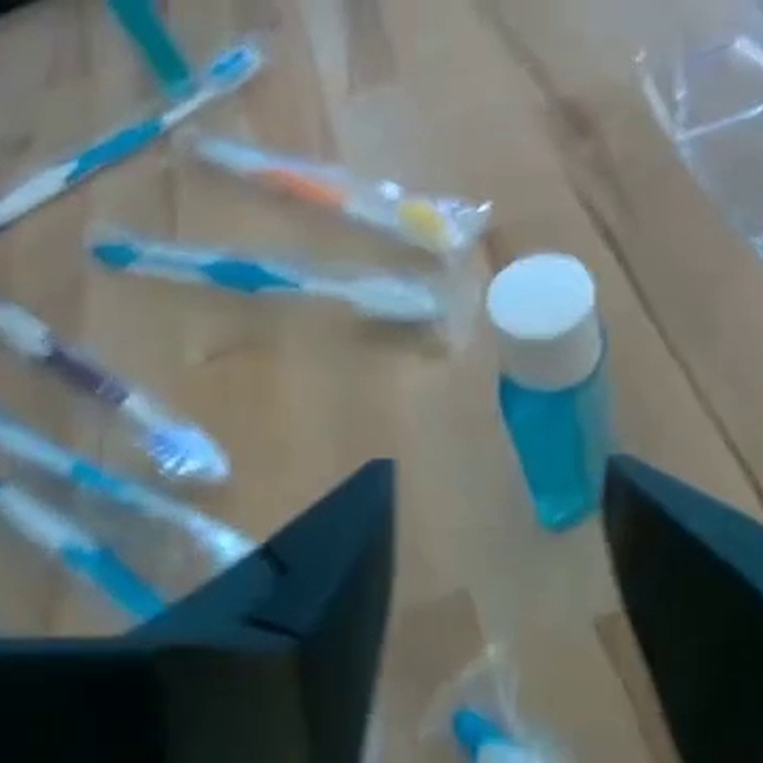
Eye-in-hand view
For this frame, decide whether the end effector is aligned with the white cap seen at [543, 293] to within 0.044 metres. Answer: Yes.
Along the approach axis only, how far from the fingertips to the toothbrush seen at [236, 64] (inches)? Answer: Estimated 12.7 inches.
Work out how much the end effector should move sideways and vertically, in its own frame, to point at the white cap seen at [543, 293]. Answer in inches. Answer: Shift 0.3 inches right and 0.9 inches up.
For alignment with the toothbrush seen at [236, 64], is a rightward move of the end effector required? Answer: No.
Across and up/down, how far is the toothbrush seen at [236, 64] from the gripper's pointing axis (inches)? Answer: It's 5.1 inches left and 3.3 inches up.
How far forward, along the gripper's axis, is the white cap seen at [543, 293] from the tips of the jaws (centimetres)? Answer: About 4.1 centimetres.
